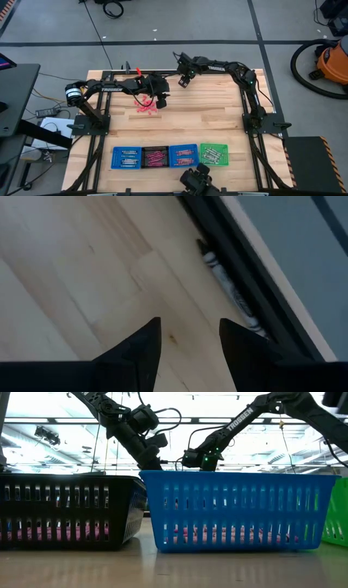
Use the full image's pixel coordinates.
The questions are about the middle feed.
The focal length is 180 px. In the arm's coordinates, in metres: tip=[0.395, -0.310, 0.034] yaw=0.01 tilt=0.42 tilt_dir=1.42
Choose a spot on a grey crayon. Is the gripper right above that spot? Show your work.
Grey crayon: pixel (229, 287)
Spot straight below the gripper: (186, 321)
Offset right in the image ~ 0.032 m
Offset up in the image ~ 0.026 m
Image right, in the arm's axes = (cos(yaw), sin(yaw)) = (cos(0.01), sin(0.01)) = (1.000, 0.010)
Image up, in the arm's axes = (-sin(yaw), cos(yaw)) = (-0.010, 1.000)
Move = offset right * image right + offset up * image up = 0.032 * (1.000, 0.010) + 0.026 * (-0.010, 1.000) = (0.032, 0.026) m
Goal = tip + move = (0.395, -0.310) + (0.032, 0.026) = (0.427, -0.284) m
Length of the move = sqrt(0.032**2 + 0.026**2) = 0.041 m
Lined up (within 0.02 m)? 0.041 >= 0.02, so no
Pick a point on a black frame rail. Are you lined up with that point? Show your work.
Black frame rail: pixel (256, 277)
Spot straight below the gripper: (186, 321)
Offset right in the image ~ 0.046 m
Offset up in the image ~ 0.032 m
Image right, in the arm's axes = (cos(yaw), sin(yaw)) = (cos(0.01), sin(0.01)) = (1.000, 0.010)
Image up, in the arm's axes = (-sin(yaw), cos(yaw)) = (-0.010, 1.000)
Move = offset right * image right + offset up * image up = 0.046 * (1.000, 0.010) + 0.032 * (-0.010, 1.000) = (0.046, 0.032) m
Goal = tip + move = (0.395, -0.310) + (0.046, 0.032) = (0.441, -0.278) m
Length of the move = sqrt(0.046**2 + 0.032**2) = 0.056 m
Lined up (within 0.02 m)? 0.056 >= 0.02, so no
